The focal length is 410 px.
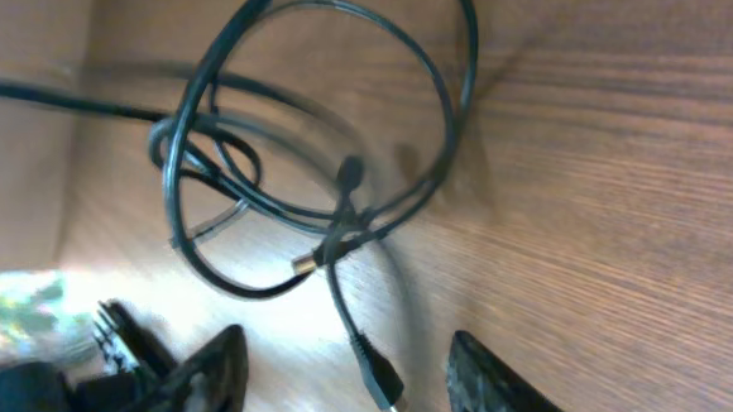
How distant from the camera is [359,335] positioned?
28.0 centimetres

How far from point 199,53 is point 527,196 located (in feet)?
1.376

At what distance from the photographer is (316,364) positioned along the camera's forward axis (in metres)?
0.311

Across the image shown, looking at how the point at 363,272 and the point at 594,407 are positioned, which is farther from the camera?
the point at 363,272

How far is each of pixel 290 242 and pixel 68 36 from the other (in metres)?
0.744

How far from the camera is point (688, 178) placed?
0.179 m

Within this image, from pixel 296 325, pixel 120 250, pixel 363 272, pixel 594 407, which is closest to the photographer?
pixel 594 407

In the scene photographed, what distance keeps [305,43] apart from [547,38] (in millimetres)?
204

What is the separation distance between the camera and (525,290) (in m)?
0.218

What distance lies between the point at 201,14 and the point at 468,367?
20.52 inches

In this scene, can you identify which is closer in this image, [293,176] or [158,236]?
[293,176]

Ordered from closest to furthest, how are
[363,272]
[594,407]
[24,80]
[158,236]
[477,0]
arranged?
[594,407] → [477,0] → [363,272] → [158,236] → [24,80]

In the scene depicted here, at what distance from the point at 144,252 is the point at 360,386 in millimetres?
387

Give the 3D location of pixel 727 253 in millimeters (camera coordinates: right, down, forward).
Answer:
(145, 19, 169)

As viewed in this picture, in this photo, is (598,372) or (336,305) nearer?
(598,372)

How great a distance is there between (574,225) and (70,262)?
862 millimetres

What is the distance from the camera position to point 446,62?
260 millimetres

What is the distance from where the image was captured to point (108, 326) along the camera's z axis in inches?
21.56

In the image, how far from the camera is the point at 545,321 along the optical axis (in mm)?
211

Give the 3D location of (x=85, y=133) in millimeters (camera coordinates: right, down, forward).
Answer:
(-531, -137, 747)

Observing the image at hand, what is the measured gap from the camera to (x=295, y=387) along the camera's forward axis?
0.324 meters

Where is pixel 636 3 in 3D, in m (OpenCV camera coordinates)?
(0.127, -0.095, 0.196)

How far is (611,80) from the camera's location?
0.200m
